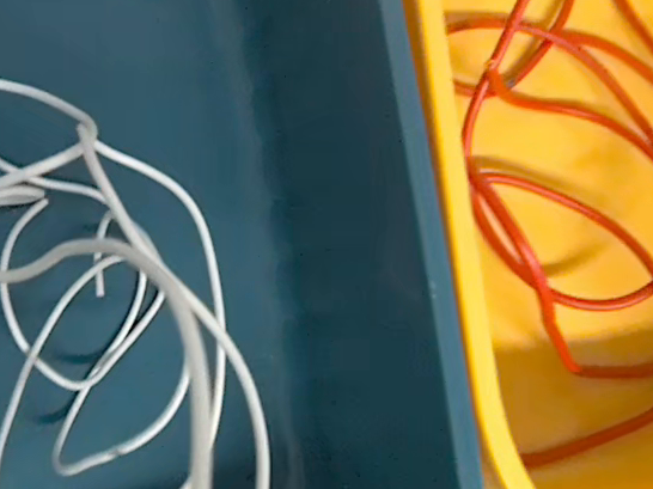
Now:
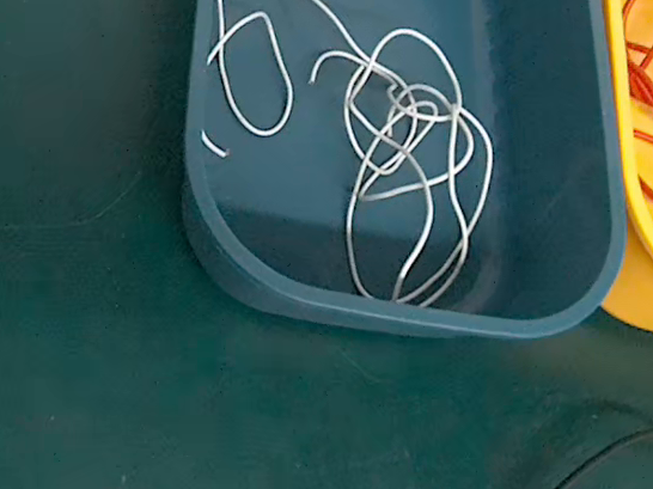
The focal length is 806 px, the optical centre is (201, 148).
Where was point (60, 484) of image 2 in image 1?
out of view
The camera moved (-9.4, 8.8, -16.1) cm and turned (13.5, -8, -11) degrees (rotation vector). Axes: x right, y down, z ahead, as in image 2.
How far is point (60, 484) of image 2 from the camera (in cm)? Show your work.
Match in image 1: out of view, so can't triangulate
Estimated depth ≈ 28.2 cm
